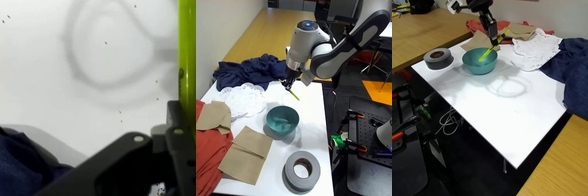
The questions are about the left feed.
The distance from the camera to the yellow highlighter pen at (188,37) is 14.5 cm.
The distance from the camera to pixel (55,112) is 39.7 cm.
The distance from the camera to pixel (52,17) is 31.8 cm.
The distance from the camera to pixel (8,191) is 37.7 cm.
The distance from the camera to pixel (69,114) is 39.3 cm.
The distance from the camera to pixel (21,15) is 32.4 cm.
